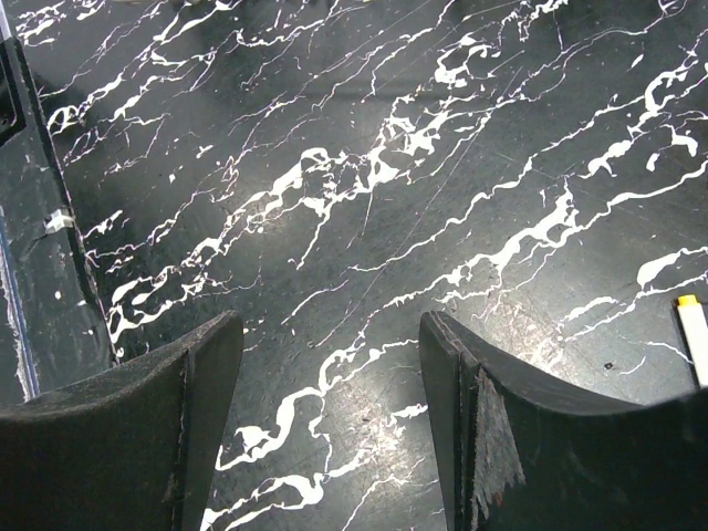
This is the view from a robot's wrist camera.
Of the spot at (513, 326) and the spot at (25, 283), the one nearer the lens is the spot at (513, 326).
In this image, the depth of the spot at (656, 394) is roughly 0.23m.
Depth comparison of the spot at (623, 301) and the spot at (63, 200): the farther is the spot at (63, 200).
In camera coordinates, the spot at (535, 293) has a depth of 0.25m.
